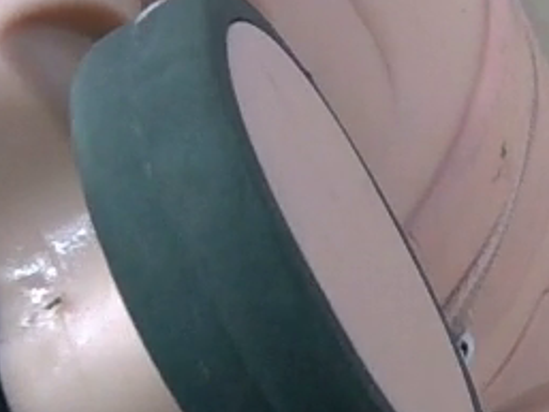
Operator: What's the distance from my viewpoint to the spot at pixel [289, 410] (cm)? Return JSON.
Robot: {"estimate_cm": 7.6}
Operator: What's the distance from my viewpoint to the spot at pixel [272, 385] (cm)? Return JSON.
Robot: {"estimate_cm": 7.6}
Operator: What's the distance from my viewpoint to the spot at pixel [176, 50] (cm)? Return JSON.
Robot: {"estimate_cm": 9.2}
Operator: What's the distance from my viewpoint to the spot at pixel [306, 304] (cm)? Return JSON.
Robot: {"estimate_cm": 7.8}
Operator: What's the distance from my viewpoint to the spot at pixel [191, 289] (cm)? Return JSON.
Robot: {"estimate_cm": 7.9}
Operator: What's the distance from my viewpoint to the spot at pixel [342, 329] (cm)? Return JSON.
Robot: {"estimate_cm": 7.9}
